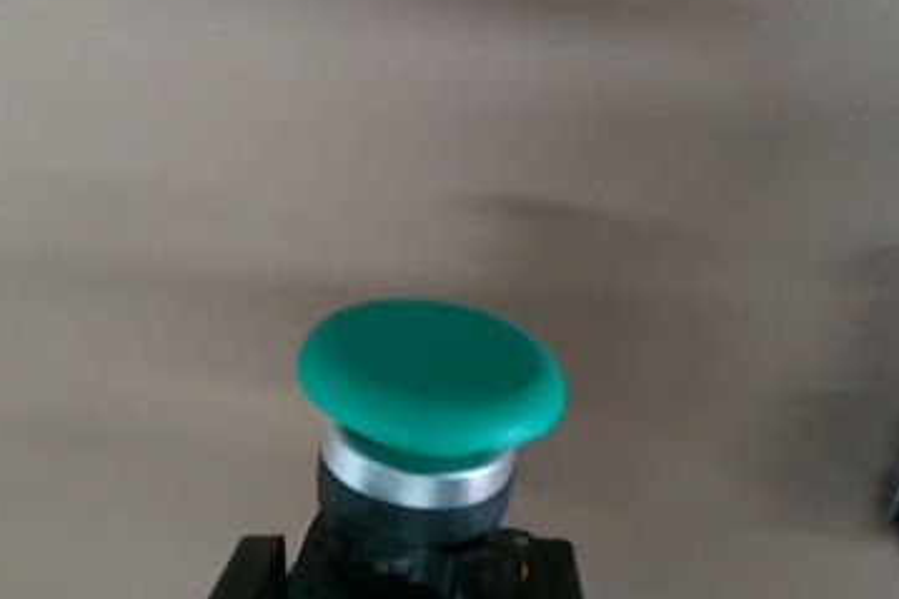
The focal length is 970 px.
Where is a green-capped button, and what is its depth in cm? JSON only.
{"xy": [431, 379], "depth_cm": 13.7}
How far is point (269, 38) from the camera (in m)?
0.22
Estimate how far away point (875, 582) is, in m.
0.25
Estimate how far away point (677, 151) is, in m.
0.22
